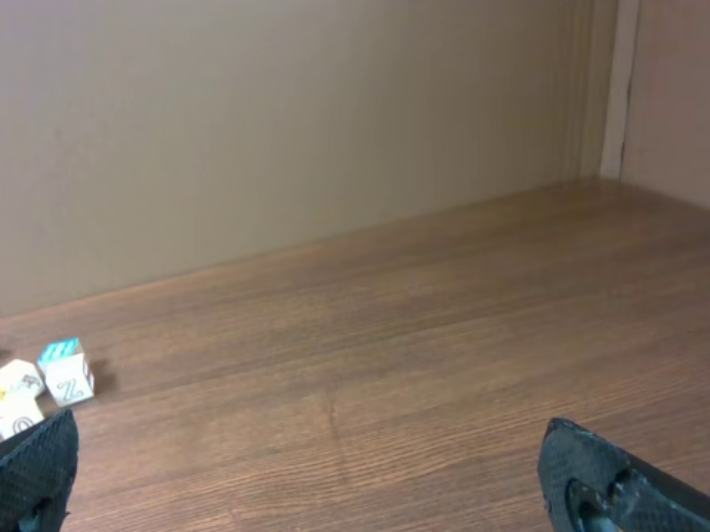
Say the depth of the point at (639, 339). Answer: approximately 0.397 m
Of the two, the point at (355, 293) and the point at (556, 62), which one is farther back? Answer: the point at (556, 62)
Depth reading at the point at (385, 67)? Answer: approximately 0.593 m
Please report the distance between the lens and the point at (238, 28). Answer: approximately 0.523 m
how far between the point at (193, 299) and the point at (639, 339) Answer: approximately 0.434 m
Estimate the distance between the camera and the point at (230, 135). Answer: approximately 0.564 m
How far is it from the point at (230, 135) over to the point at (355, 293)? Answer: approximately 0.245 m
